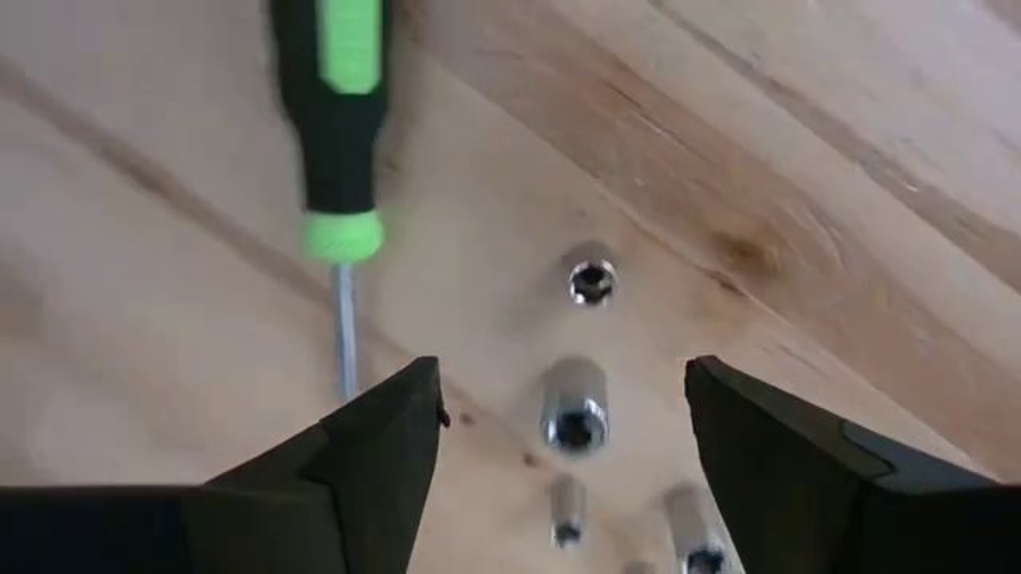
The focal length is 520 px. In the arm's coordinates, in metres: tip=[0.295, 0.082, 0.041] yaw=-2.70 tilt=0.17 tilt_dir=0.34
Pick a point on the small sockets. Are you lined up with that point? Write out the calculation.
Small sockets: pixel (576, 405)
Where the gripper would land: (582, 295)
Error right in the picture ~ 0.001 m
Error up in the picture ~ -0.027 m
Picture right, in the arm's axes = (cos(yaw), sin(yaw)) = (cos(-2.70), sin(-2.70)) = (-0.904, -0.427)
Picture up, in the arm's axes = (-sin(yaw), cos(yaw)) = (0.427, -0.904)
Move = error right * picture right + error up * picture up = 0.001 * (-0.904, -0.427) + (-0.027) * (0.427, -0.904) = (-0.012, 0.024) m
Goal = tip + move = (0.295, 0.082) + (-0.012, 0.024) = (0.283, 0.106) m
Distance to move = sqrt((-0.012)**2 + 0.024**2) = 0.027 m
Lined up (within 0.02 m)? 0.027 >= 0.02, so no
